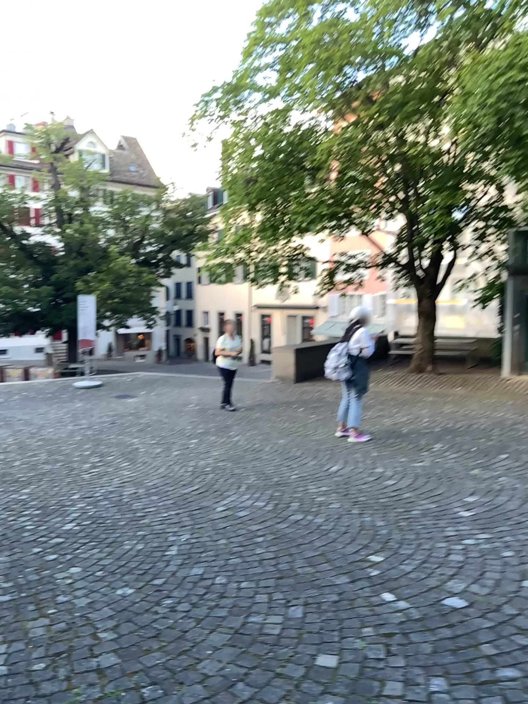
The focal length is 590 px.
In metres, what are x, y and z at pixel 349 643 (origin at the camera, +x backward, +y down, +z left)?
(-2.38, 1.21, -0.35)

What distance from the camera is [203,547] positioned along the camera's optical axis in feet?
11.5

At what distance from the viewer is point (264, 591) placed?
2.88m

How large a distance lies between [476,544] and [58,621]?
2.24m

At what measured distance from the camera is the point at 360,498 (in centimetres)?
435

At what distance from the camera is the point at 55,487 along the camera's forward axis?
4969 mm

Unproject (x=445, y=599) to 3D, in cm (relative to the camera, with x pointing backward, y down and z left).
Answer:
(-270, 117, -84)

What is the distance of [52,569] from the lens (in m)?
3.29

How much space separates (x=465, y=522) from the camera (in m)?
3.68

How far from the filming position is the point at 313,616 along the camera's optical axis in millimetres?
2617

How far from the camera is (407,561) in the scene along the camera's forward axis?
3.15m

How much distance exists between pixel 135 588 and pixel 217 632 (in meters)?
0.64

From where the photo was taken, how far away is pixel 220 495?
4.61 m

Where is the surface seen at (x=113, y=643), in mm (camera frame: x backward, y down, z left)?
(-2475, 1257, 631)

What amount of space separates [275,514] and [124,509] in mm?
1136
